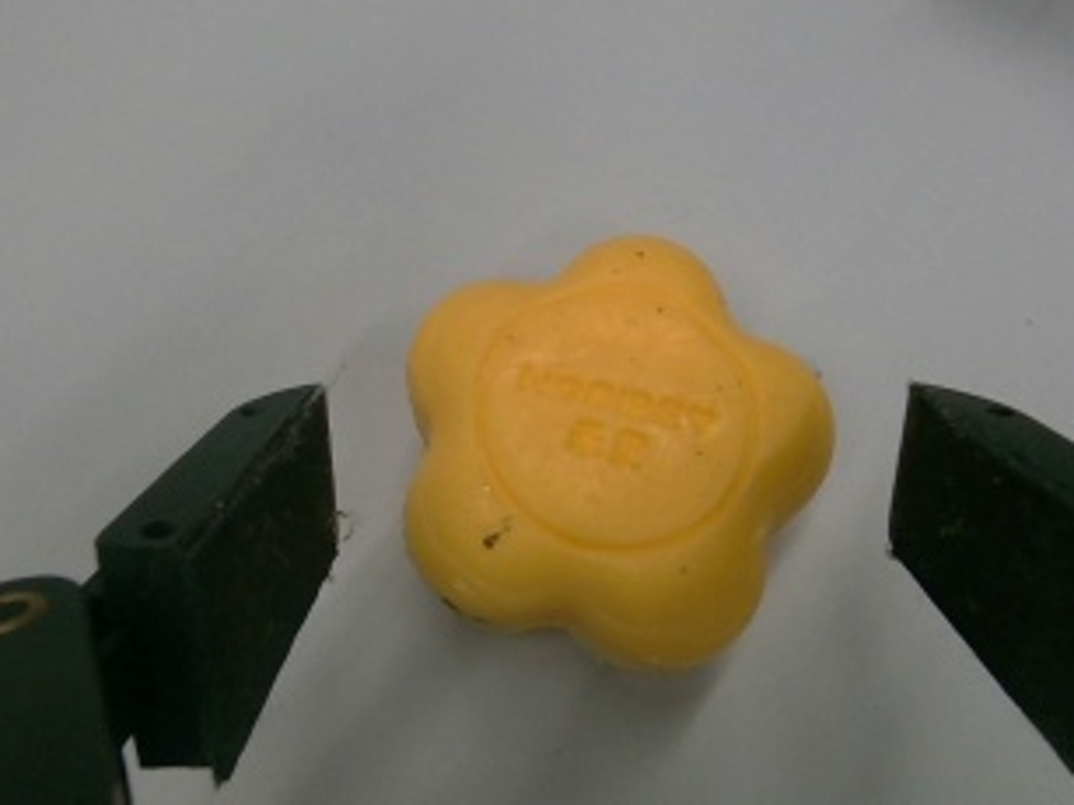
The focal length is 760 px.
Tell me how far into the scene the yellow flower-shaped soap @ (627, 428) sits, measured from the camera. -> ~103 millimeters.
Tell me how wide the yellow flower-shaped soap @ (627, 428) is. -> ~56 millimeters.
